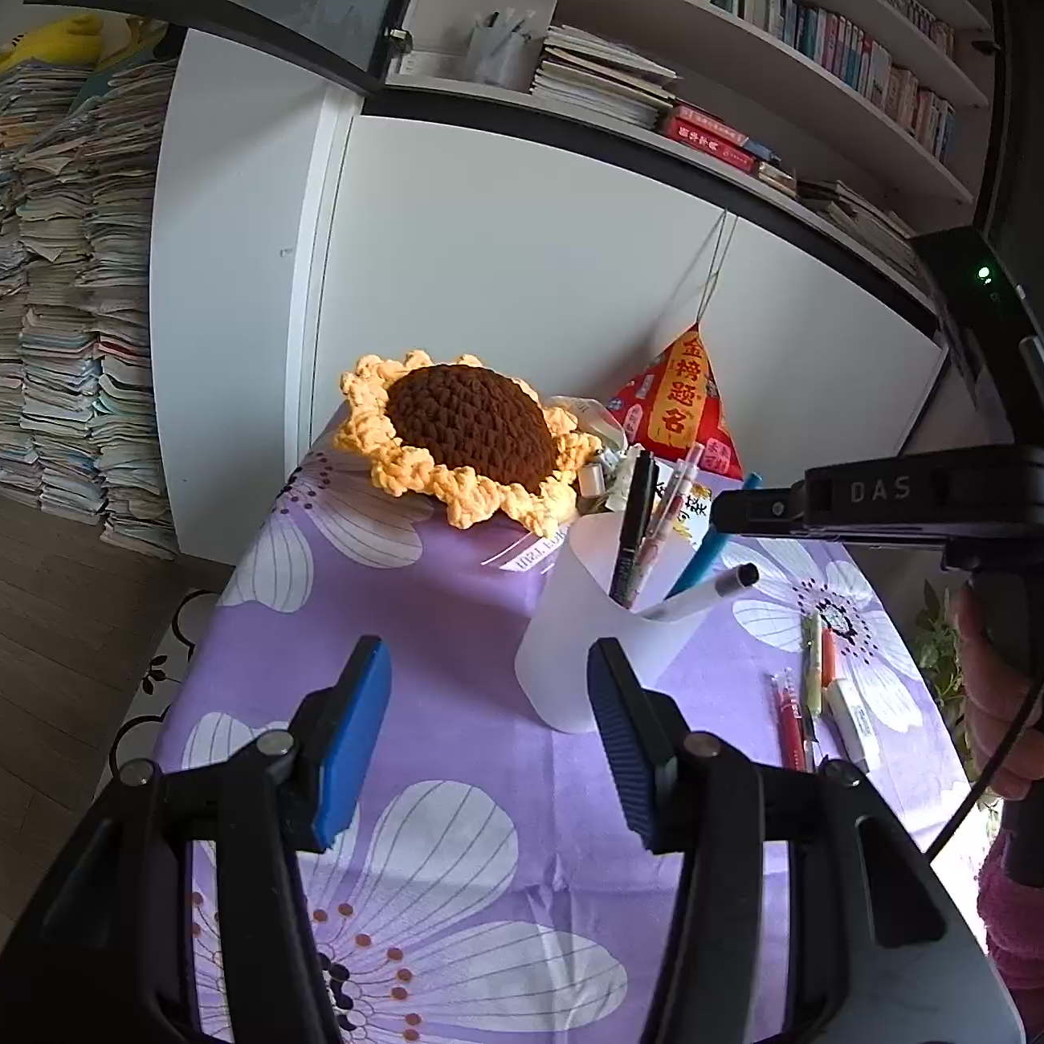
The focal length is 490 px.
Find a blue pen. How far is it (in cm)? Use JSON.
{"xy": [714, 541], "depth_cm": 20.2}
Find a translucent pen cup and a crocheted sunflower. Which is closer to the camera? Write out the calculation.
Translucent pen cup: at (575, 610), depth ≈ 20.4 cm
Crocheted sunflower: at (459, 433), depth ≈ 32.6 cm
Compare the depths: 20.4 < 32.6
Closer: translucent pen cup
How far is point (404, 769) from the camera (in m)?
0.203
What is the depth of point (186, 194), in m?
0.431
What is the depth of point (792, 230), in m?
0.533
